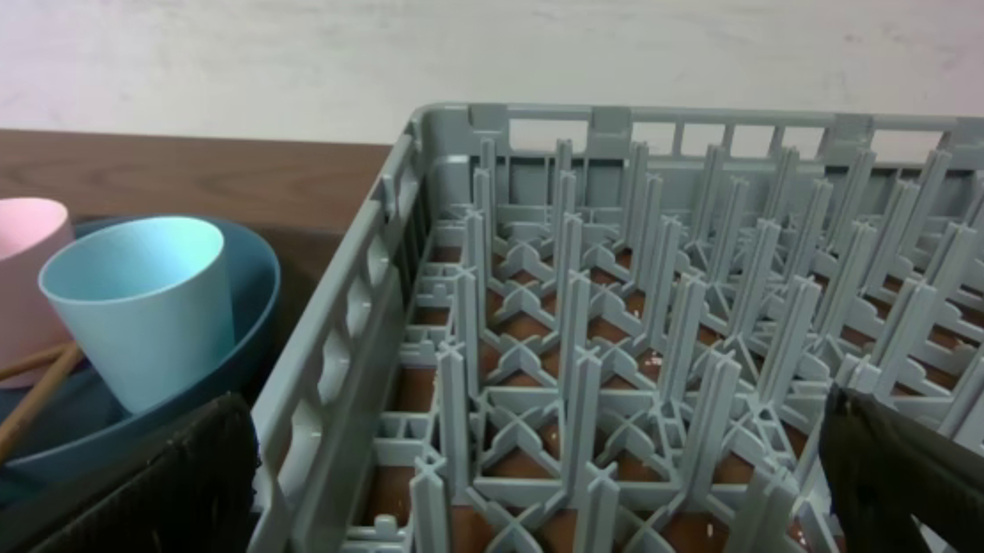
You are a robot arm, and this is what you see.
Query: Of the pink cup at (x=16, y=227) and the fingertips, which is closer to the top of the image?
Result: the pink cup at (x=16, y=227)
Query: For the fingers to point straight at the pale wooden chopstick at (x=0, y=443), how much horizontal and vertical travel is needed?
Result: left by 7.9 inches, down by 3.7 inches
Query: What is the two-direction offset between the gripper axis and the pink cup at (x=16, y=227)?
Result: left by 11.0 inches, down by 2.2 inches
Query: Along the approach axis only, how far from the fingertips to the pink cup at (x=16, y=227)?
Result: roughly 8.3 inches
